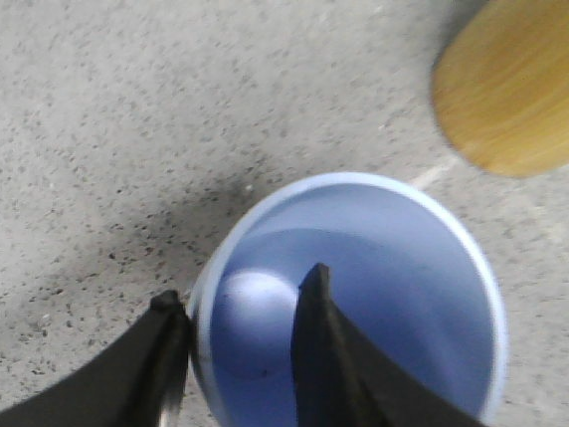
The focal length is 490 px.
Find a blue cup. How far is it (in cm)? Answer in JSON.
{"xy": [415, 283], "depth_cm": 14.5}
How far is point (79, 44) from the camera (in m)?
0.235
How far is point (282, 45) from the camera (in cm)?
24.2
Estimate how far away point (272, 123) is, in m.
0.235
